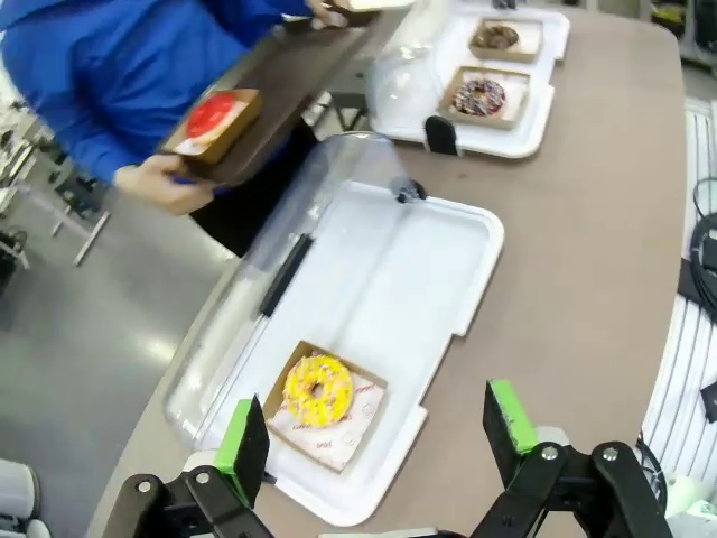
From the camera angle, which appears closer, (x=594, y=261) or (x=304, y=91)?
(x=594, y=261)

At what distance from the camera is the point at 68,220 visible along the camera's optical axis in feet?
8.050

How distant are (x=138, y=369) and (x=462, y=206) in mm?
2010

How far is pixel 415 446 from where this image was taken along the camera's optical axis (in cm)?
45.8

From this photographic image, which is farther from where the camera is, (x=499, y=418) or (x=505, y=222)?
(x=505, y=222)

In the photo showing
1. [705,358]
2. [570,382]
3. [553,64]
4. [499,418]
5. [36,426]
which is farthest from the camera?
[36,426]

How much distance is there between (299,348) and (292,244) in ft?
0.598

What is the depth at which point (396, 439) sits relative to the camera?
1.472 ft

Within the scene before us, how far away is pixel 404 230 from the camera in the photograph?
59.4 centimetres

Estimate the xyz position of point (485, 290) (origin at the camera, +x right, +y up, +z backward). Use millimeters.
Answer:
(168, -21, -515)

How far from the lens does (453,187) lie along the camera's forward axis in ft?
1.989

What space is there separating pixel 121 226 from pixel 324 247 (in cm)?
258.1

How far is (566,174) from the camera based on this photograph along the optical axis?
54.5cm

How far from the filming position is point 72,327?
7.591 feet

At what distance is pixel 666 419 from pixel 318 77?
2.414 ft

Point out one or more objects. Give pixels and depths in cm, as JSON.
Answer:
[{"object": "dark serving tray", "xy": [303, 74], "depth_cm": 56.9}, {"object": "red donut", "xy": [212, 113], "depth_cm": 54.7}, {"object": "table", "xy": [583, 259], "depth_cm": 48.3}, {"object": "yellow donut", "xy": [318, 389], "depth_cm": 52.0}, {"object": "person", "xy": [101, 79], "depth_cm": 53.7}]

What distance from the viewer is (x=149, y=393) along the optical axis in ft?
6.019

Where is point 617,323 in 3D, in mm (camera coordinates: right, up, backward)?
(323, -61, -431)
